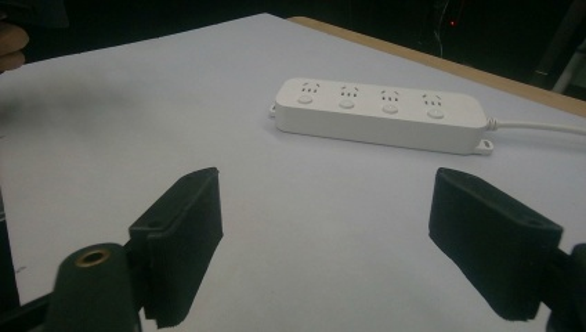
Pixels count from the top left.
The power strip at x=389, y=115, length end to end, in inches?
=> 7.7 inches
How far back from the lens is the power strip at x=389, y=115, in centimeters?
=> 28.1 centimeters
